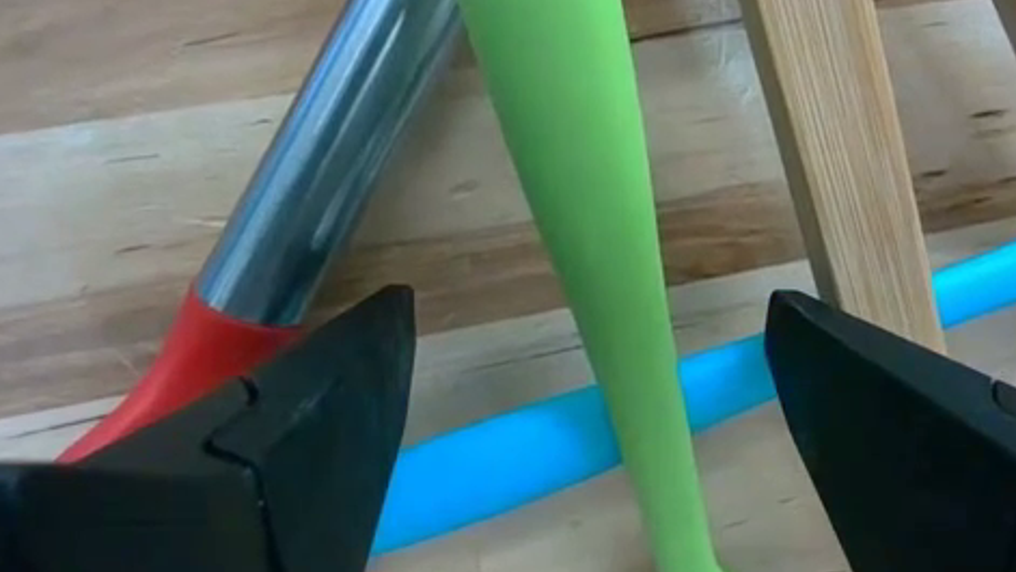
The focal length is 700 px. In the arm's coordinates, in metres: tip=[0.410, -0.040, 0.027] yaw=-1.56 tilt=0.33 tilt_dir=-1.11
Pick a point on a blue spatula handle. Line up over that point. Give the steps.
Blue spatula handle: at (518, 452)
Spot straight below the gripper: (586, 323)
Gap right in the image ≈ -0.011 m
Gap up in the image ≈ -0.022 m
Image right, in the arm's axes = (cos(yaw), sin(yaw)) = (cos(-1.56), sin(-1.56)) = (0.011, -1.000)
Image up, in the arm's axes = (-sin(yaw), cos(yaw)) = (1.000, 0.011)
Move = gap right × image right + gap up × image up = -0.011 × (0.011, -1.000) + (-0.022) × (1.000, 0.011) = (-0.022, 0.011) m
Goal = tip + move = (0.410, -0.040) + (-0.022, 0.011) = (0.388, -0.029) m
Distance to move = √((-0.022)² + 0.011²) = 0.025 m
Already lined up (within 0.02 m)? 0.025 ≥ 0.02, so no
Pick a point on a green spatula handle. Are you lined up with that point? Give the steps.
Green spatula handle: at (561, 150)
Spot straight below the gripper: (586, 323)
Gap right in the image ≈ -0.014 m
Gap up in the image ≈ 0.031 m
Image right, in the arm's axes = (cos(yaw), sin(yaw)) = (cos(-1.56), sin(-1.56)) = (0.011, -1.000)
Image up, in the arm's axes = (-sin(yaw), cos(yaw)) = (1.000, 0.011)
Move = gap right × image right + gap up × image up = -0.014 × (0.011, -1.000) + 0.031 × (1.000, 0.011) = (0.031, 0.014) m
Goal = tip + move = (0.410, -0.040) + (0.031, 0.014) = (0.441, -0.026) m
Distance to move = √(0.031² + 0.014²) = 0.034 m
Lined up (within 0.02 m)? 0.034 ≥ 0.02, so no
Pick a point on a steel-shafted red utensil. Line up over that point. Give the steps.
Steel-shafted red utensil: at (313, 150)
Spot straight below the gripper: (586, 323)
Gap right in the image ≈ -0.040 m
Gap up in the image ≈ 0.029 m
Image right, in the arm's axes = (cos(yaw), sin(yaw)) = (cos(-1.56), sin(-1.56)) = (0.011, -1.000)
Image up, in the arm's axes = (-sin(yaw), cos(yaw)) = (1.000, 0.011)
Move = gap right × image right + gap up × image up = -0.040 × (0.011, -1.000) + 0.029 × (1.000, 0.011) = (0.029, 0.040) m
Goal = tip + move = (0.410, -0.040) + (0.029, 0.040) = (0.439, 0.000) m
Distance to move = √(0.029² + 0.040²) = 0.049 m
Already lined up (within 0.02 m)? 0.049 ≥ 0.02, so no
